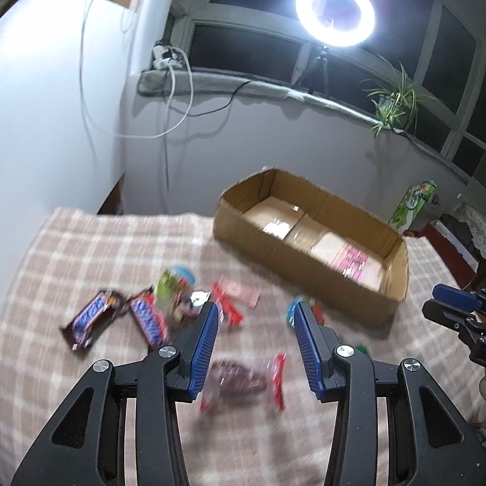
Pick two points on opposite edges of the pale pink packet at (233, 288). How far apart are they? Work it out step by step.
Real span ≈ 4.9 cm
Edges: (219, 281), (257, 300)
Apparent span = sqrt((257 - 219)^2 + (300 - 281)^2) = 42 px
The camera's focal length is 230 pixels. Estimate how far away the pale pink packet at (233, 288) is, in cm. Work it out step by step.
Depth = focal length * real span / apparent span = 230 * 4.9 / 42 = 26.8 cm
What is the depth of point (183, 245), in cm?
28.8
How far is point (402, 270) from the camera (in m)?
0.270
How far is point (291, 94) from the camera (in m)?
0.535
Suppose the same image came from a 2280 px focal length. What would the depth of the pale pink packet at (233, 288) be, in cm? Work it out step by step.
Depth = focal length * real span / apparent span = 2280 * 4.9 / 42 = 266.0 cm
